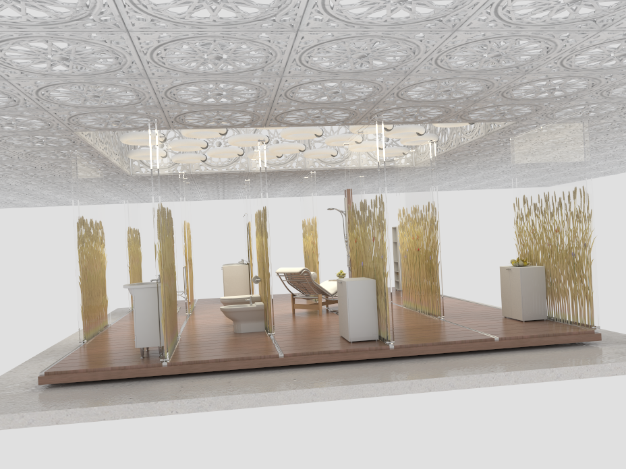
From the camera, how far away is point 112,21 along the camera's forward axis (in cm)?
410

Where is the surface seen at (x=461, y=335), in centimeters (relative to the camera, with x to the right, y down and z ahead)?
(178, 121, 716)

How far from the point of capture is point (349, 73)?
5.71m

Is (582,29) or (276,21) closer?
(276,21)

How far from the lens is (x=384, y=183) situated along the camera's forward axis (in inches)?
269

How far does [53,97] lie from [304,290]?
5.50 m

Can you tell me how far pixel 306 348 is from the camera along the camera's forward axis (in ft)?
22.5

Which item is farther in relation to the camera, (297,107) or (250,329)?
(250,329)

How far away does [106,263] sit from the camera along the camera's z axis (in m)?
9.64

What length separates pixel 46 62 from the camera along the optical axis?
491 cm

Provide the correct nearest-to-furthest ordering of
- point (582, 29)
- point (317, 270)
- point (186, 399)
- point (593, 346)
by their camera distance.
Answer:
point (582, 29), point (186, 399), point (593, 346), point (317, 270)

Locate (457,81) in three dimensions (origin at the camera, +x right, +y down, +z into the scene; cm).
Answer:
(149, -158, 622)

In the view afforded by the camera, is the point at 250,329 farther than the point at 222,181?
No

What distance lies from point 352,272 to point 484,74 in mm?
3410

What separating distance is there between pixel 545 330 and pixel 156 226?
4.74 m

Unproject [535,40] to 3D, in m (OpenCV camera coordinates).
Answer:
(1.85, -1.62, 5.02)

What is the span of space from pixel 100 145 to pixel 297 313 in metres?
4.23

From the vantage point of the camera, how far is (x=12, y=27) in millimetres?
4128

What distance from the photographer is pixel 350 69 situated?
5.63m

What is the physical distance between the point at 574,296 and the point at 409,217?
307 cm

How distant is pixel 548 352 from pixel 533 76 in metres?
3.03

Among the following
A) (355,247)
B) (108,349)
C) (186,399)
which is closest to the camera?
(186,399)

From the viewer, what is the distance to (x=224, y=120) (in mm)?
7503
